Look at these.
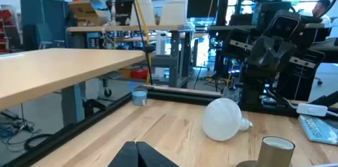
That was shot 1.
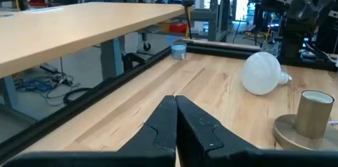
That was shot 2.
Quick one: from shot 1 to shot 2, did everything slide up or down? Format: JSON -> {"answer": "up"}
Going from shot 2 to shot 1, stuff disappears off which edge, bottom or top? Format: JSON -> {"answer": "bottom"}
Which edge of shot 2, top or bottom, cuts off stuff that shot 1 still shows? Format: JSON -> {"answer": "top"}
